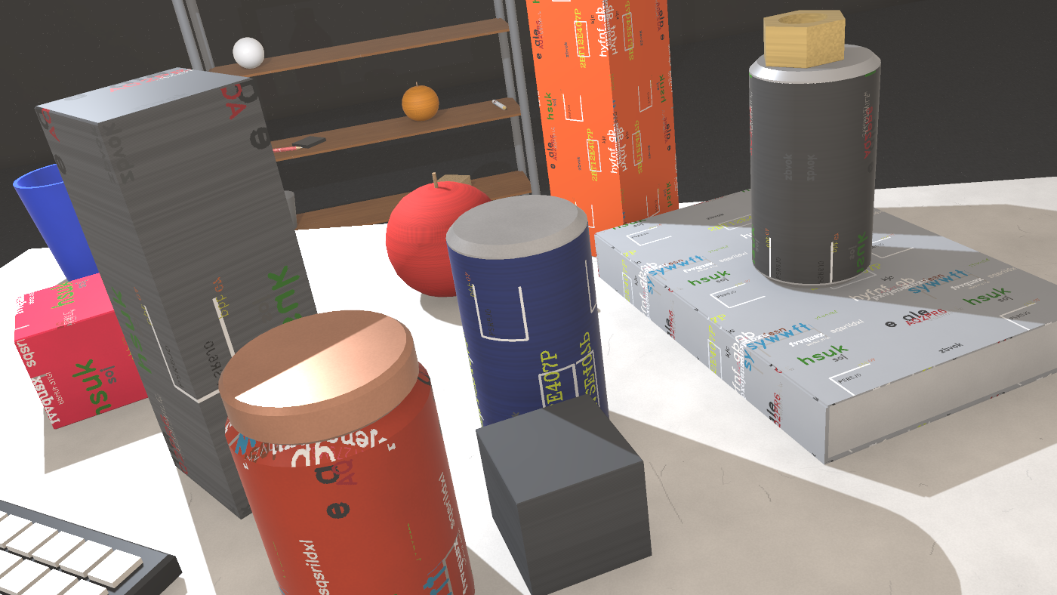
Please tell me whether the nut at (804, 38) or the box at (183, 242) is farther from the camera. the nut
Find the depth of the book at (842, 339). Give it in inches. Roughly is fine. Don't use digits. seventeen inches
What is the Euclidean distance between the box at (183, 242) and the nut at (804, 38), in inches? Roughly is fine. Don't use digits. twelve inches
ok so the block at (565, 494) and point (8, 43), which one is further away from the camera in this shot point (8, 43)
